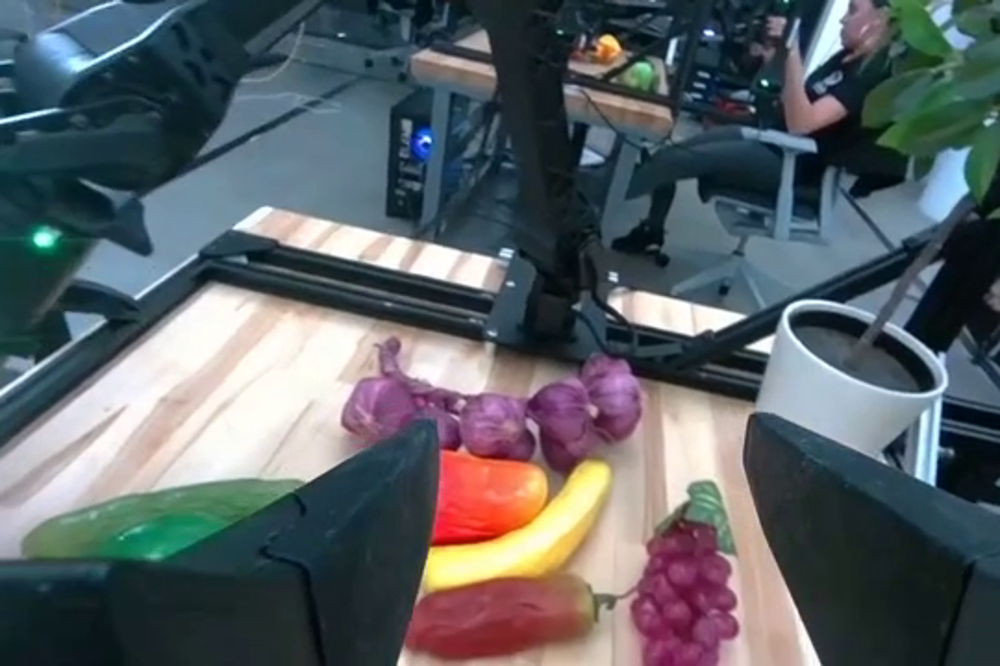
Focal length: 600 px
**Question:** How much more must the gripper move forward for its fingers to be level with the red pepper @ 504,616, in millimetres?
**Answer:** 182 mm

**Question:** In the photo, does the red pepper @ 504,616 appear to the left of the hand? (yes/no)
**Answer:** yes

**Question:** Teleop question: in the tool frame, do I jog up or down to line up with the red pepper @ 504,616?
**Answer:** down

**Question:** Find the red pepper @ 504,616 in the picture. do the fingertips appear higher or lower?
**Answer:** higher

